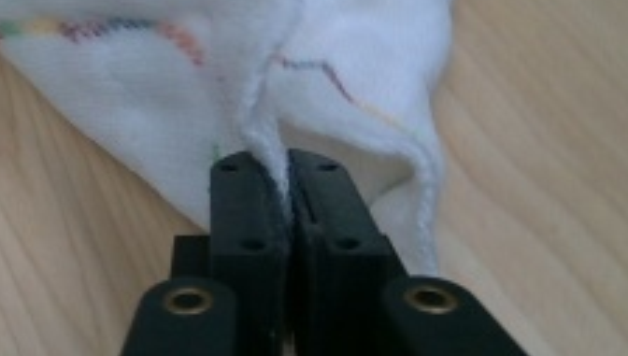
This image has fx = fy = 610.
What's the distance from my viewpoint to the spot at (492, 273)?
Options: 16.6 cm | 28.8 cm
16.6 cm
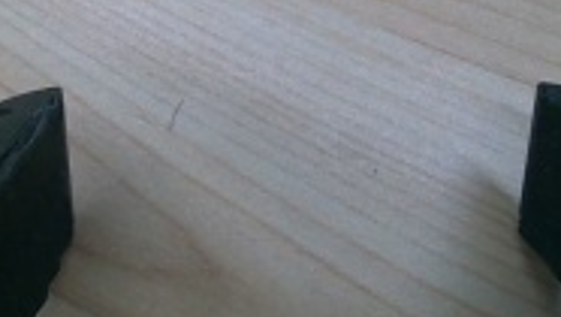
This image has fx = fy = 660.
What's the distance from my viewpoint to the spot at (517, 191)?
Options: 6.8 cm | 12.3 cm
12.3 cm
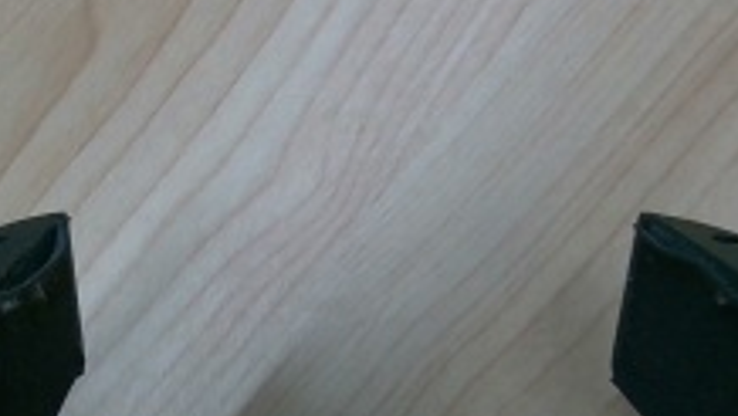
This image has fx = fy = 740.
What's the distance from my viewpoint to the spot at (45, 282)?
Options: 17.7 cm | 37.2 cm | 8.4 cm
8.4 cm
